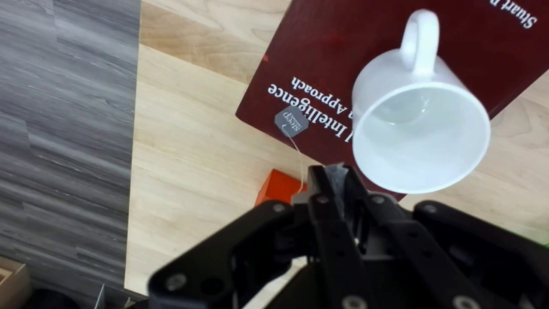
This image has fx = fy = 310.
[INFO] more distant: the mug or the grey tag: the grey tag
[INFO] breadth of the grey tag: 2.6 centimetres
